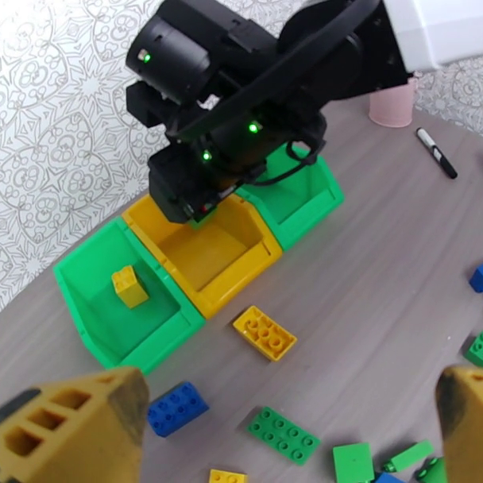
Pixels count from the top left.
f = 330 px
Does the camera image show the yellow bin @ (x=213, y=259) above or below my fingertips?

In the camera image, the yellow bin @ (x=213, y=259) is above the fingertips.

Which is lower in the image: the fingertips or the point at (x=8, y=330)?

In the image, the fingertips appear lower than the point at (x=8, y=330).

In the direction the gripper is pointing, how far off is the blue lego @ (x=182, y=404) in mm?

Along where the gripper points, the separation between its tips and the blue lego @ (x=182, y=404) is 116 millimetres.

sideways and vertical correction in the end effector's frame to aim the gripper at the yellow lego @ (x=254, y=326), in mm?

To center the yellow lego @ (x=254, y=326) on the tool axis, the gripper moves 33 millimetres to the left and 167 millimetres down.

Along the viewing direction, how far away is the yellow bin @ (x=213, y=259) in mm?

Judging by eye, the yellow bin is 428 millimetres from the camera.

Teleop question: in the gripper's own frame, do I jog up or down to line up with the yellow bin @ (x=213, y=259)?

To aim directly at the yellow bin @ (x=213, y=259), the end effector must shift, in its own frame, down.

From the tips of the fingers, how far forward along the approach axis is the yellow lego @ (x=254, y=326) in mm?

The forward distance from the fingertips along the approach axis to the yellow lego @ (x=254, y=326) is 205 millimetres.

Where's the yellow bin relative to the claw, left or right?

Relative to the gripper, the yellow bin is on the left.

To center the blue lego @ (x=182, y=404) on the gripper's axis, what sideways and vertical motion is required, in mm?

The in-plane displacement from the gripper axis to the blue lego @ (x=182, y=404) amounts to 103 millimetres to the left and 200 millimetres down.

